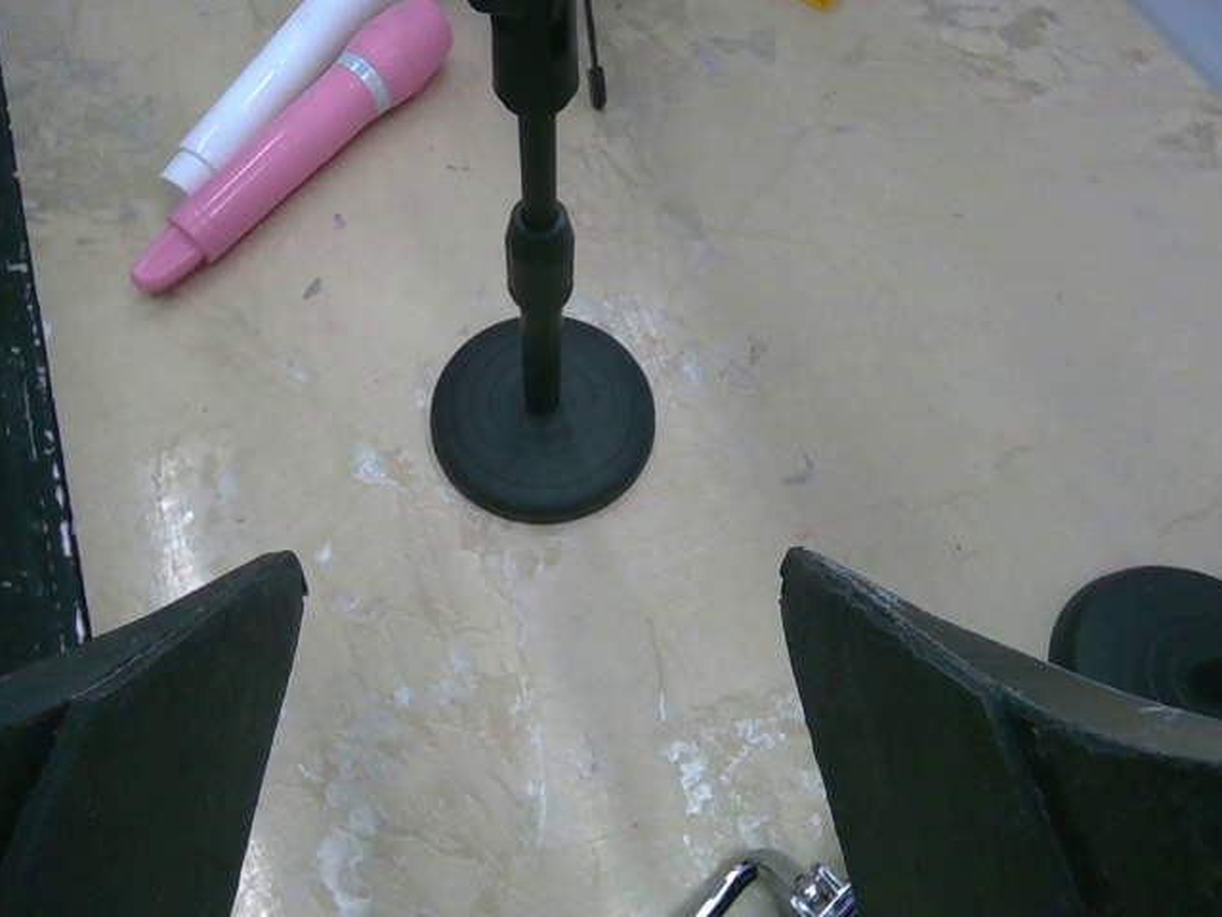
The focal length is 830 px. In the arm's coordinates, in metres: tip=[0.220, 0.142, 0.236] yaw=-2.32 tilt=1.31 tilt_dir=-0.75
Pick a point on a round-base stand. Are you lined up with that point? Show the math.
Round-base stand: pixel (550, 467)
Going straight down, the gripper lands at: (539, 791)
Offset right in the picture ≈ 0.004 m
Offset up in the picture ≈ 0.140 m
Picture right, in the arm's axes = (cos(yaw), sin(yaw)) = (cos(-2.32), sin(-2.32)) = (-0.681, -0.732)
Picture up, in the arm's axes = (-sin(yaw), cos(yaw)) = (0.732, -0.681)
Move = offset right × picture right + offset up × picture up = 0.004 × (-0.681, -0.732) + 0.140 × (0.732, -0.681) = (0.100, -0.098) m
Target = tip + move = (0.220, 0.142) + (0.100, -0.098) = (0.320, 0.044) m
Length of the move = √(0.100² + (-0.098)²) = 0.140 m
Lined up (within 0.02 m)? 0.140 ≥ 0.02, so no
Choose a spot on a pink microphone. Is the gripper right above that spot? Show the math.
Pink microphone: pixel (398, 48)
Going straight down, the gripper lands at: (539, 791)
Offset right in the picture ≈ -0.083 m
Offset up in the picture ≈ 0.386 m
Picture right, in the arm's axes = (cos(yaw), sin(yaw)) = (cos(-2.32), sin(-2.32)) = (-0.681, -0.732)
Picture up, in the arm's axes = (-sin(yaw), cos(yaw)) = (0.732, -0.681)
Move = offset right × picture right + offset up × picture up = -0.083 × (-0.681, -0.732) + 0.386 × (0.732, -0.681) = (0.339, -0.202) m
Target = tip + move = (0.220, 0.142) + (0.339, -0.202) = (0.559, -0.060) m
Length of the move = √(0.339² + (-0.202)²) = 0.395 m
Lined up (within 0.02 m)? 0.395 ≥ 0.02, so no
